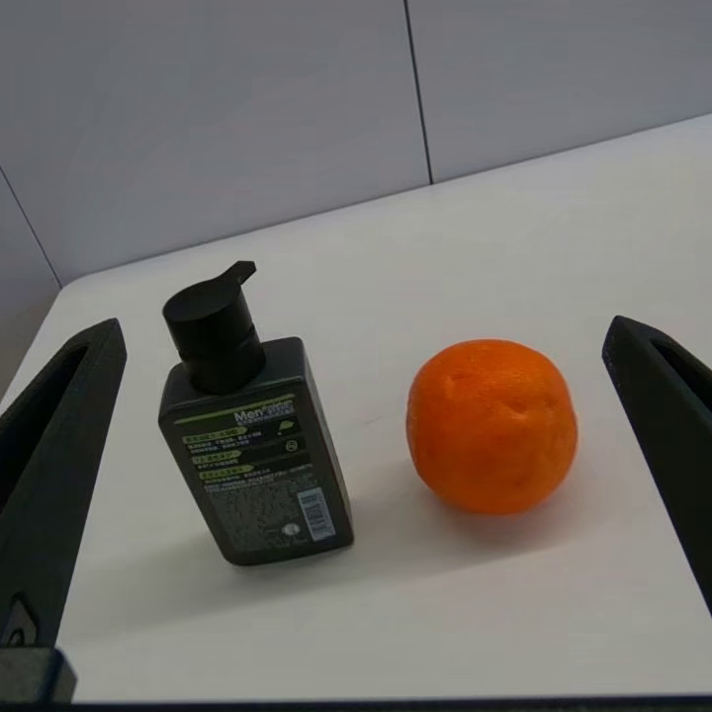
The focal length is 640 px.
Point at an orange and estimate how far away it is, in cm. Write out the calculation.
Position in the image: (493, 428)
Endpoints: (491, 340), (491, 513)
Apparent span = 513 - 340 = 173 px
Physical span ~ 7.6 cm
Distance from the camera = focal length * physical span / apparent span = 640 * 7.6 / 173 = 28.1 cm
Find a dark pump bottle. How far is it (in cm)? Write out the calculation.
Position in the image: (242, 416)
Endpoints: (166, 441), (317, 396)
Apparent span = sqrt((317 - 166)**2 + (441 - 396)**2) = 158 px
Physical span ~ 6.5 cm
Distance from the camera = focal length * physical span / apparent span = 640 * 6.5 / 158 = 26.3 cm
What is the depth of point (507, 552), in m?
0.283
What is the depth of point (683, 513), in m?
0.096
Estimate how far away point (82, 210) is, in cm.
62.1
